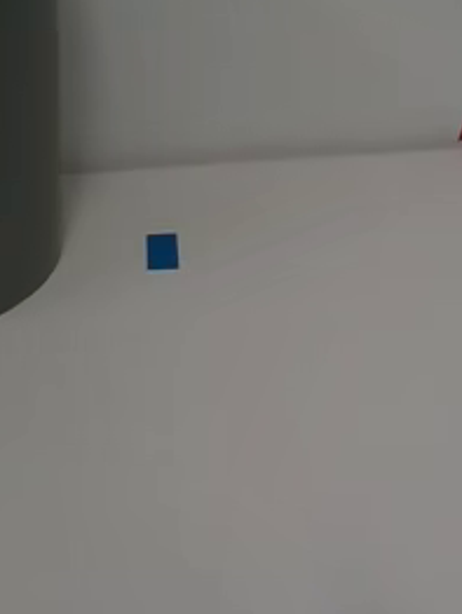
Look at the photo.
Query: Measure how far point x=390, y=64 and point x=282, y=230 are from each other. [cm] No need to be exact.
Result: Around 14 centimetres.
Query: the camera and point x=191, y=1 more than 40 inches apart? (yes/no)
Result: no
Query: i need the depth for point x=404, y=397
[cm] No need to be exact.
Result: 46 centimetres or so.
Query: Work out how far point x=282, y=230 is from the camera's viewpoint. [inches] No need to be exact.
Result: It's about 23 inches away.
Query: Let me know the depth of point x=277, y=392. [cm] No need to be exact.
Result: 46 centimetres, roughly.
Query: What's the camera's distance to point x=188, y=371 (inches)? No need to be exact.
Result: Roughly 19 inches from the viewpoint.
